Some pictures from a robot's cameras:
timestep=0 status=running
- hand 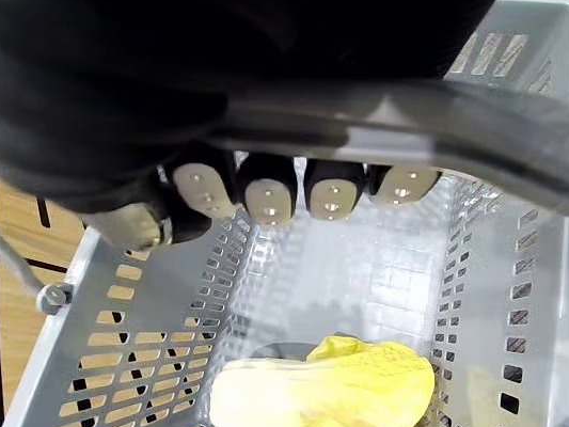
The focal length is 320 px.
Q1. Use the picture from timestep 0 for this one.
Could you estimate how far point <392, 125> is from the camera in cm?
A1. ~6.2 cm

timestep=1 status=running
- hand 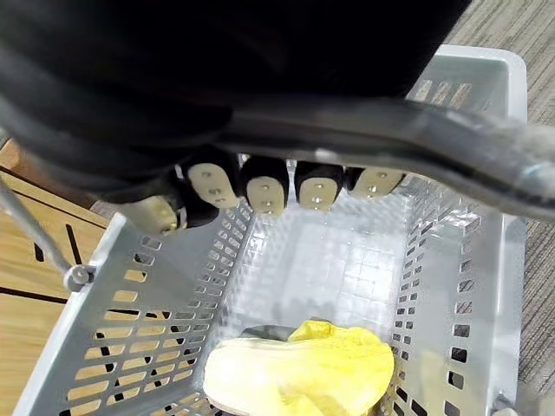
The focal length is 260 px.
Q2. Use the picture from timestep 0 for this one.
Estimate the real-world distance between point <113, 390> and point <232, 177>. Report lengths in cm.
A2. ~23.0 cm

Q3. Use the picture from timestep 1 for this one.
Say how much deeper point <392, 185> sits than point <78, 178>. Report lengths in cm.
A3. ~2.3 cm

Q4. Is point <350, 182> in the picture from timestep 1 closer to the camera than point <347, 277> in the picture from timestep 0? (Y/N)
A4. Y

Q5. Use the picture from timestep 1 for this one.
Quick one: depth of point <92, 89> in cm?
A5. ~4.5 cm

